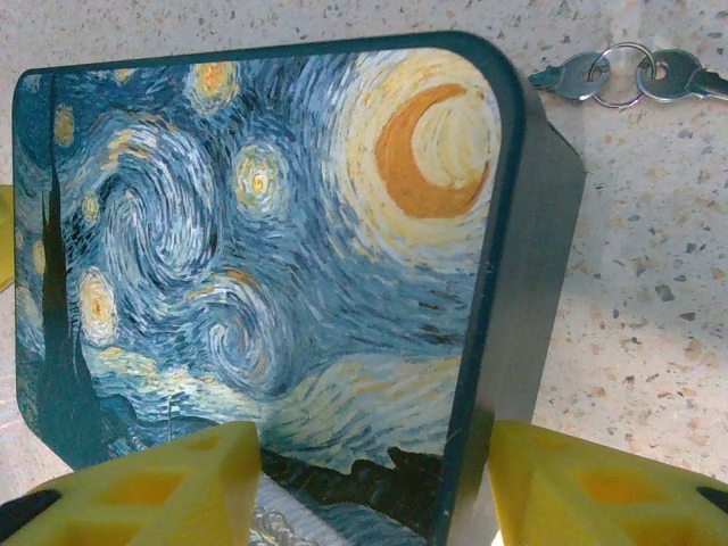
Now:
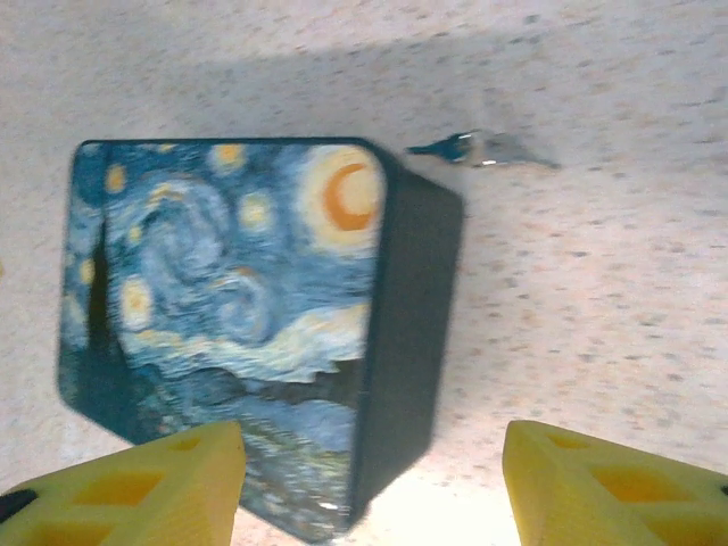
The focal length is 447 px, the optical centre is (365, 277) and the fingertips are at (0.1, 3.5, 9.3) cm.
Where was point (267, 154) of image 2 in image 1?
[277, 74]
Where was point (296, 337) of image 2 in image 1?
[325, 396]
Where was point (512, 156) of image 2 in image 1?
[687, 86]
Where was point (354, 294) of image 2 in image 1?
[435, 338]
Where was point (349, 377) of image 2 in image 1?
[416, 482]
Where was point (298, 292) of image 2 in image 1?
[330, 322]
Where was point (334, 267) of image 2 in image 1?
[397, 286]
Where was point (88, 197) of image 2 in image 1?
[34, 152]
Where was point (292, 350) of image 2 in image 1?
[319, 417]
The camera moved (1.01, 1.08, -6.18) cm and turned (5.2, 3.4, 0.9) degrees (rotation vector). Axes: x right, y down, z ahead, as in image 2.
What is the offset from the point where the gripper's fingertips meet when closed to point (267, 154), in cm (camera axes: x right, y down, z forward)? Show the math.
Same point in image 1: (277, 74)
Lens distortion: small
With the camera's turn undone = (277, 74) rotated by (-5.2, -3.4, -0.9) degrees = (250, 120)
Disparity in y = 120 − 154 = -34 px
Pixels from centre = 120 − 277 = -157 px
Depth = (focal length × move down − pixels from centre × move ahead) / disparity = (447 × 1.08 − (-157) × (-6.18)) / (-34) = (482.76 − 970.26) / (-34) = -487.5 / (-34) = 14.3 cm
Right of the camera = (x − centre x) × depth / focal length = (267 − 365) × 14.3 / 447 = -3.1 cm
Down from the camera = (y − centre y) × depth / focal length = (154 − 277) × 14.3 / 447 = -3.9 cm
Offset = (right, down, depth) − fingertips = (-3.1, -3.9, 14.3) − (0.1, 3.5, 9.3) = (-3.2, -7.4, 5.0) cm
Between the fingers? no
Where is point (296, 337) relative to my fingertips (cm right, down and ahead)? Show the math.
Same point in image 1: (325, 396)
Lens distortion: small
With the camera's turn undone = (325, 396) rotated by (-5.2, -3.4, -0.9) degrees = (299, 443)
Disparity in y = 443 − 337 = 106 px
Pixels from centre = 443 − 277 = 166 px
Depth = (focal length × move down − pixels from centre × move ahead) / disparity = (447 × 1.08 − 166 × (-6.18)) / 106 = (482.76 − (-1025.88)) / 106 = 1508.64 / 106 = 14.2 cm
Right of the camera = (x − centre x) × depth / focal length = (296 − 365) × 14.2 / 447 = -2.2 cm
Down from the camera = (y − centre y) × depth / focal length = (337 − 277) × 14.2 / 447 = 1.9 cm
Offset = (right, down, depth) − fingertips = (-2.2, 1.9, 14.2) − (0.1, 3.5, 9.3) = (-2.3, -1.6, 4.9) cm
Between the fingers? no
